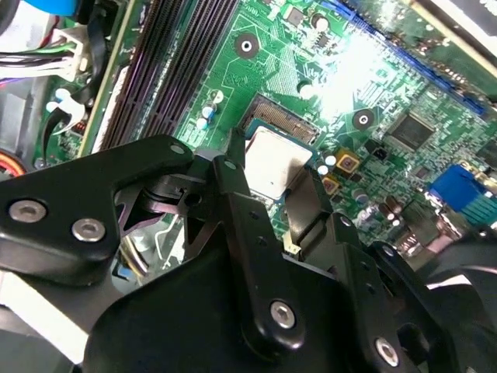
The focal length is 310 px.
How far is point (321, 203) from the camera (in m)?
0.130
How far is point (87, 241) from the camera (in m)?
0.062
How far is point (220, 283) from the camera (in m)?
0.071
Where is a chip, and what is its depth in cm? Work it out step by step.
Location: (409, 132)
Edges: (401, 144), (420, 120)
Apparent size = sqrt((420 - 401)^2 + (144 - 120)^2) = 31 px
True size: about 1.6 cm
Distance from the camera = focal length * true size / apparent size = 310 * 1.6 / 31 = 16.0 cm
